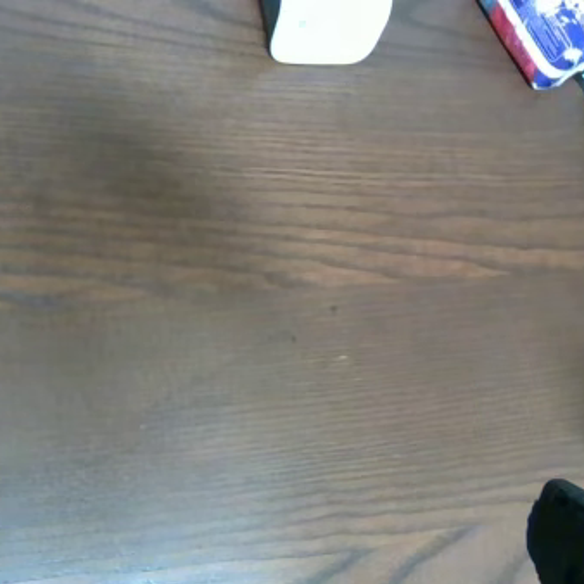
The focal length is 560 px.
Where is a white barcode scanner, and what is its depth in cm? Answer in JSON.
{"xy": [325, 31], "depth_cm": 42.2}
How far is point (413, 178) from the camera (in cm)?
45.2
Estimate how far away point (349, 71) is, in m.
0.46
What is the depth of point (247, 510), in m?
0.35
